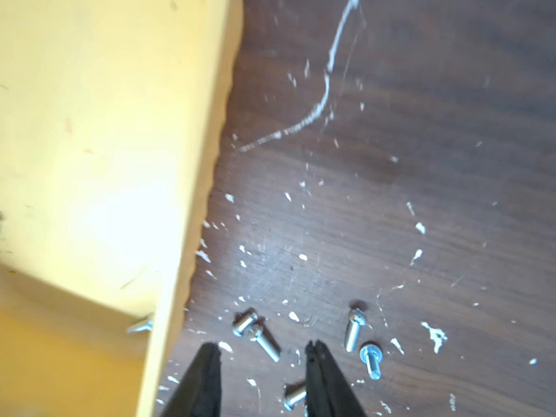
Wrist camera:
Query: Am I, at my fingertips, closer than 0.06m to the box at pixel (97, 78)?
Result: Nope
